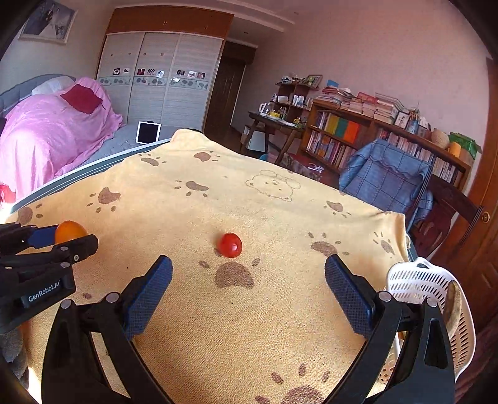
> What gripper opening do I need for the small red tomato seen at (230, 245)?
0.029 metres.
> What's nearer the camera in this picture, the blue cloth seen at (386, 177) or the bookshelf seen at (358, 130)?
The blue cloth.
> depth from camera for the small red tomato seen at (230, 245)
0.219 metres.
